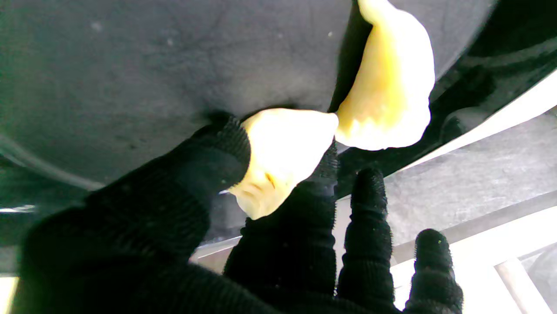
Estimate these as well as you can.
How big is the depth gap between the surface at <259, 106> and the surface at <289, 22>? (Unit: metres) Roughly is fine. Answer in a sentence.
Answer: The surface at <259, 106> sits 0.03 meters further back.
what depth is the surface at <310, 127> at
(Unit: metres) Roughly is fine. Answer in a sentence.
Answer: That's 0.12 meters.
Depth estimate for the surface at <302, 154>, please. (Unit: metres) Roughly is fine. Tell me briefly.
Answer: Close to 0.12 meters.
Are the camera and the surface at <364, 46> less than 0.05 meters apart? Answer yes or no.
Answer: no
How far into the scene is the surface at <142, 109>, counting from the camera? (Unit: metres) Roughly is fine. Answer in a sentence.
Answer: I'd say 0.08 meters.
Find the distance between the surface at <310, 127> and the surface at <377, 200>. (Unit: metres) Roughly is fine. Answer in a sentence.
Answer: My estimate is 0.06 meters.
